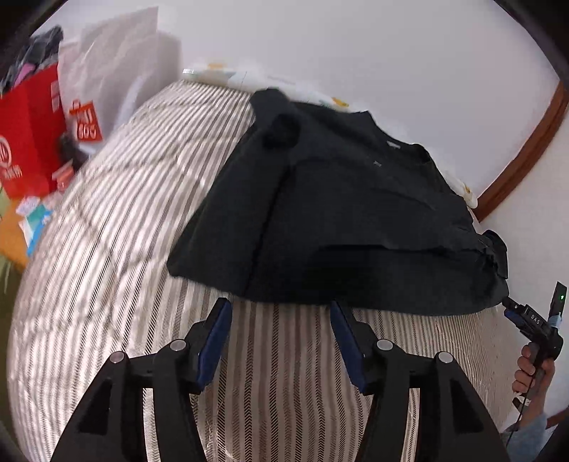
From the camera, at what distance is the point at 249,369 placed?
0.116m

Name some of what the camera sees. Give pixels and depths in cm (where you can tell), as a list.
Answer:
- white bag (117, 64)
- red shopping bag (32, 128)
- black sweater (338, 213)
- striped bed cover (107, 256): 11.7 cm

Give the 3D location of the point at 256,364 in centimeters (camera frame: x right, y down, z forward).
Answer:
(-1.5, 7.1, 11.9)

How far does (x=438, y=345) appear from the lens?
0.569 feet

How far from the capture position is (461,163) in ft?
1.463

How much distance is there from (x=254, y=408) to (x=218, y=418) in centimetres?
2.3

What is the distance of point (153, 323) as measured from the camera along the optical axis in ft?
0.359

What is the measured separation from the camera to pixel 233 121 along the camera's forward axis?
251 millimetres

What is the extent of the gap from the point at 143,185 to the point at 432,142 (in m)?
0.596

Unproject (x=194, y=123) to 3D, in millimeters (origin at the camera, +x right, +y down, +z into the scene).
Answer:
(-108, -153, 224)

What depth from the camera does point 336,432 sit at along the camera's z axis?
105 mm

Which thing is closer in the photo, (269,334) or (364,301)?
(269,334)

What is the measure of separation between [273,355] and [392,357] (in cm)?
8.0

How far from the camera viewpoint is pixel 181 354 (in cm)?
6.8

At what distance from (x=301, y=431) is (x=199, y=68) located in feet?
1.606

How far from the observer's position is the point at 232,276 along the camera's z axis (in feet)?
0.442

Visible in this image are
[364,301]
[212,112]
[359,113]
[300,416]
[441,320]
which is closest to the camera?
[300,416]

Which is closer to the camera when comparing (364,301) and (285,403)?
(285,403)
